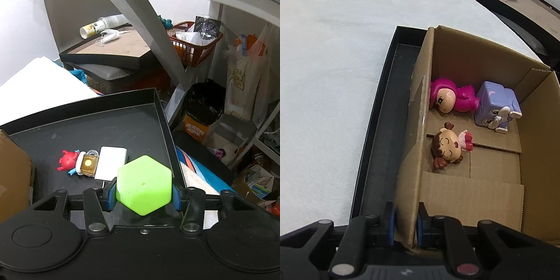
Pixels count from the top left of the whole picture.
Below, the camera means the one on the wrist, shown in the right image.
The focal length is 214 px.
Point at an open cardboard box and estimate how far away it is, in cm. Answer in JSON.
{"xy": [548, 148], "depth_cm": 19.0}
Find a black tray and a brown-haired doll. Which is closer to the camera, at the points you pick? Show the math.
Black tray: at (376, 143), depth ≈ 23.7 cm
Brown-haired doll: at (448, 148), depth ≈ 21.3 cm
Comparison: 21.3 < 23.7
Closer to the camera: brown-haired doll
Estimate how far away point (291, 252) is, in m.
0.063
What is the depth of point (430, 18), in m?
0.349
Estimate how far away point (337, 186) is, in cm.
21.6
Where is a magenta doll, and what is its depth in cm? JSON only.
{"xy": [448, 95], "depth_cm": 22.5}
